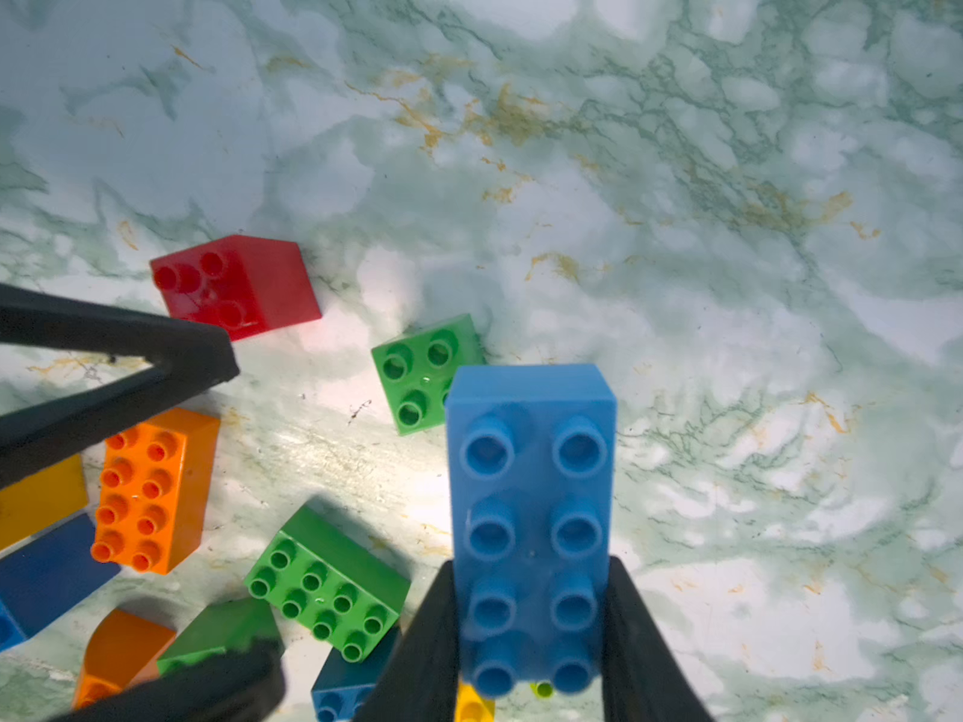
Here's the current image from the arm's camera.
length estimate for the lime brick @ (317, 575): 6.1 cm
